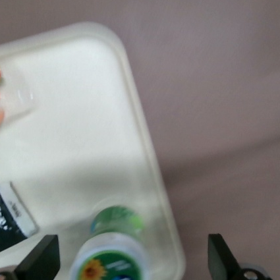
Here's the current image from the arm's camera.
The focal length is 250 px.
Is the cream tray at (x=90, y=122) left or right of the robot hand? left
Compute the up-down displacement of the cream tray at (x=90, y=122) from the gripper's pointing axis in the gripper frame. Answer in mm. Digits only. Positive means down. -67
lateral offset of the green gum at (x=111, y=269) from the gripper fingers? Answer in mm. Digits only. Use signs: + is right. -17
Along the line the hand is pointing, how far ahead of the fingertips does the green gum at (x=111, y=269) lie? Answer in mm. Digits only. 8
